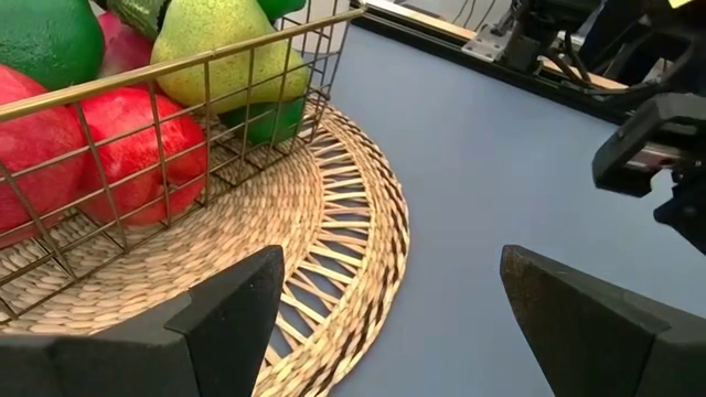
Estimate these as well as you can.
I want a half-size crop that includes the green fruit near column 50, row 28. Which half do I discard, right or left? right
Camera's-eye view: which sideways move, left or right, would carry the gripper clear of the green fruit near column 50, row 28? right
